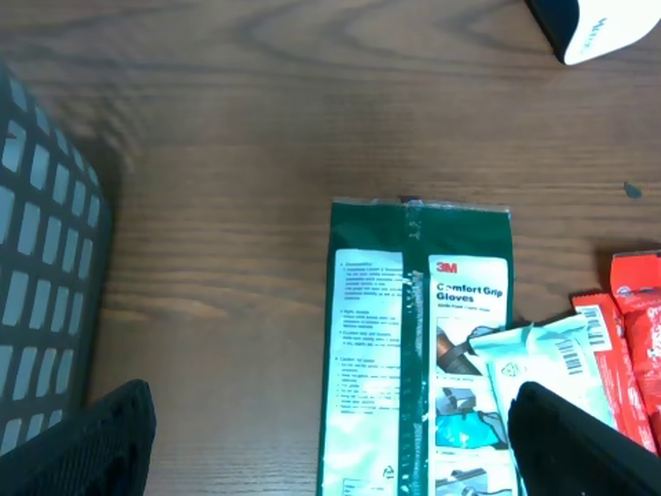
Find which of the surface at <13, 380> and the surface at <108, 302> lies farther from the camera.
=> The surface at <108, 302>
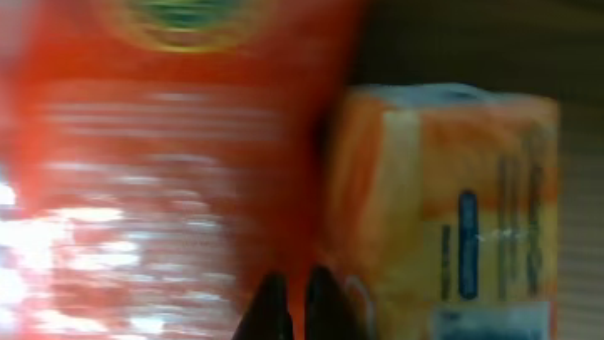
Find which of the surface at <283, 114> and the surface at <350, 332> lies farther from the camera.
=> The surface at <283, 114>
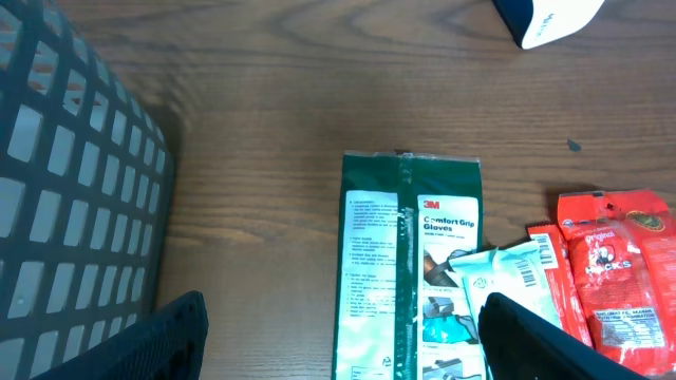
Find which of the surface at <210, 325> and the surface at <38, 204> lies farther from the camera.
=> The surface at <210, 325>
